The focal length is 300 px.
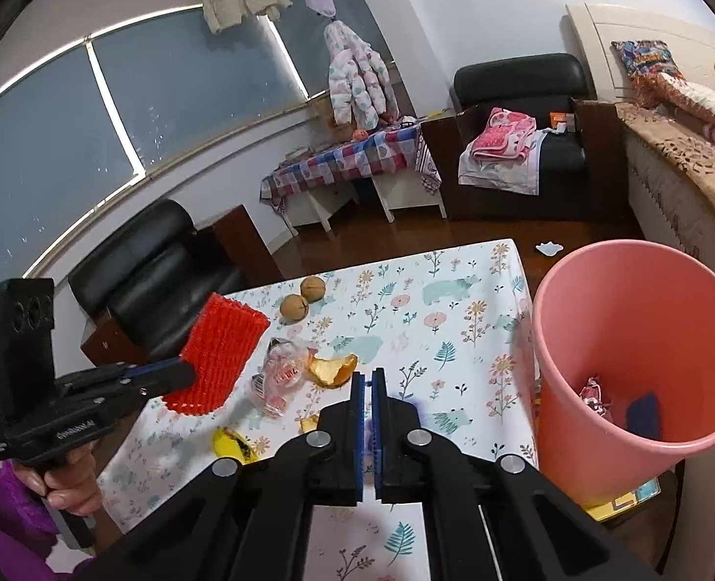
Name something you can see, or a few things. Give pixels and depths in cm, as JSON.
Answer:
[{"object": "pink plastic bin", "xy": [589, 449], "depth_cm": 13.3}]

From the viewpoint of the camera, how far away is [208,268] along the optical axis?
131.1 centimetres

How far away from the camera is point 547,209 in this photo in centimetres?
110.8

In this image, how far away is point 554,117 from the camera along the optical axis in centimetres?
106.2

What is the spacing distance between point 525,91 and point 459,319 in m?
1.637

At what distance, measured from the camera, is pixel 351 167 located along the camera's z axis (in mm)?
1594

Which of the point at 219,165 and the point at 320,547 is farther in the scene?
the point at 219,165

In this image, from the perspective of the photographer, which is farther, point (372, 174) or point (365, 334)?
point (372, 174)

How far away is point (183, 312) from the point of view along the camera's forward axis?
108.7 cm

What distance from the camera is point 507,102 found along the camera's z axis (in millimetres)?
1259

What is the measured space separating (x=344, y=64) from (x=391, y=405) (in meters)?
1.898

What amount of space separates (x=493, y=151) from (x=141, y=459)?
1.403 m

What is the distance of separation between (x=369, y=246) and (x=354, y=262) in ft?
0.482

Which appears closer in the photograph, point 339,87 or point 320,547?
point 320,547

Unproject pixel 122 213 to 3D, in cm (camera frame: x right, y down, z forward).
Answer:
(-133.9, -45.1, 129.3)

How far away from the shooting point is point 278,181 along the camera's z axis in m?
1.971

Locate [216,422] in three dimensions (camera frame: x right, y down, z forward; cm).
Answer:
(-16.2, 14.8, 29.4)

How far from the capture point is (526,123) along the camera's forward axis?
109.3 centimetres
